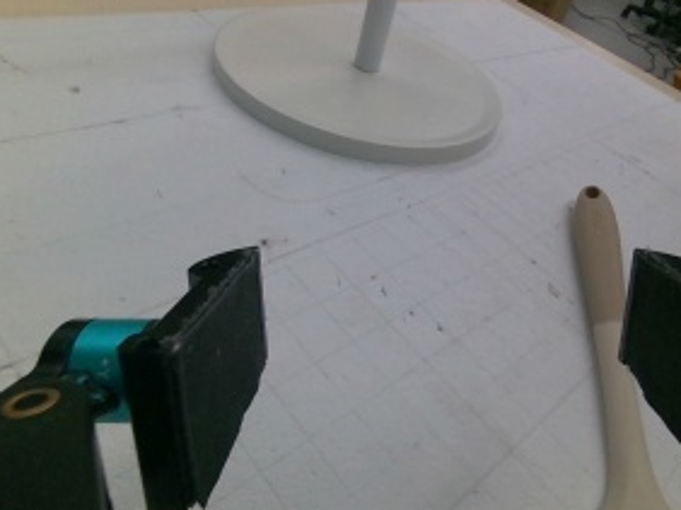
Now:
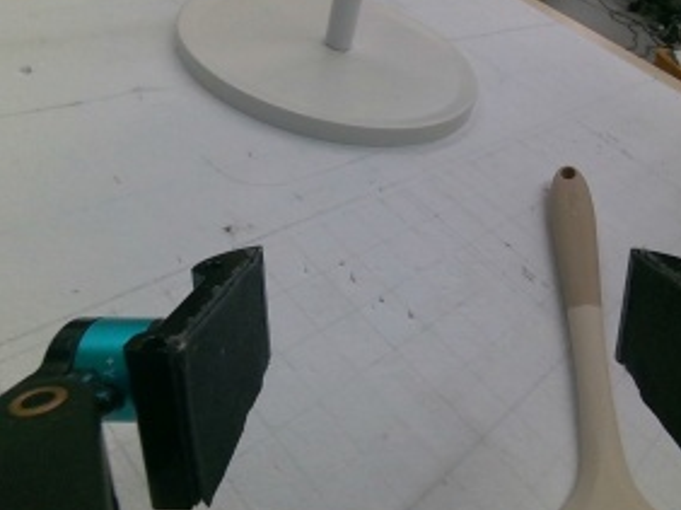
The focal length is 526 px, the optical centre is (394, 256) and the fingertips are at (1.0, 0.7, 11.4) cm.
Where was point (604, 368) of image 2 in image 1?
[631, 384]
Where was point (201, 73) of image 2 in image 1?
[237, 93]
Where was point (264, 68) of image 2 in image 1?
[296, 89]
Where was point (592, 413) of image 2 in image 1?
[619, 428]
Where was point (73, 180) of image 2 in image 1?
[119, 193]
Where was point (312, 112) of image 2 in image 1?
[343, 131]
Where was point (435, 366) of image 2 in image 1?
[465, 378]
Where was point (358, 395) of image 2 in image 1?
[390, 405]
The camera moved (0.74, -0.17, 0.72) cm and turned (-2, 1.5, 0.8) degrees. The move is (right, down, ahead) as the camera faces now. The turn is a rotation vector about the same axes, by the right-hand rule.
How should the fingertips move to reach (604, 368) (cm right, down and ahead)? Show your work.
Same point in image 1: (631, 384)
Lens distortion: small
Without the rotation = (631, 384) rotated by (2, -1.5, -0.8) degrees = (614, 360)
Shift in x = 614 - 604 = 10 px
Pixels from centre = 614 - 394 = 220 px
Depth = (focal length * move right - pixels from centre * move ahead) / shift = (526 * 0.74 - 220 * 0.72) / 10 = (389.24 - 158.4) / 10 = 230.84 / 10 = 23.1 cm
Right of the camera = (x - centre x) * depth / focal length = (604 - 394) * 23.1 / 526 = 9.2 cm
Down from the camera = (y - centre y) * depth / focal length = (368 - 256) * 23.1 / 526 = 4.9 cm
From the fingertips = (right, down, depth) - fingertips = (9.2, 4.9, 23.1) - (1.0, 0.7, 11.4) = (8.2, 4.2, 11.7) cm
Between the fingers? no
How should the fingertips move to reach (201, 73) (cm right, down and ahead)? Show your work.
Same point in image 1: (237, 93)
Lens distortion: small
Without the rotation = (237, 93) rotated by (2, -1.5, -0.8) degrees = (218, 74)
Shift in x = 218 - 201 = 17 px
Pixels from centre = 218 - 394 = -176 px
Depth = (focal length * move right - pixels from centre * move ahead) / shift = (526 * 0.74 - (-176) * 0.72) / 17 = (389.24 - (-126.72)) / 17 = 515.96 / 17 = 30.4 cm
Right of the camera = (x - centre x) * depth / focal length = (201 - 394) * 30.4 / 526 = -11.2 cm
Down from the camera = (y - centre y) * depth / focal length = (73 - 256) * 30.4 / 526 = -10.6 cm
From the fingertips = (right, down, depth) - fingertips = (-11.2, -10.6, 30.4) - (1.0, 0.7, 11.4) = (-12.2, -11.3, 19.0) cm
Between the fingers? no
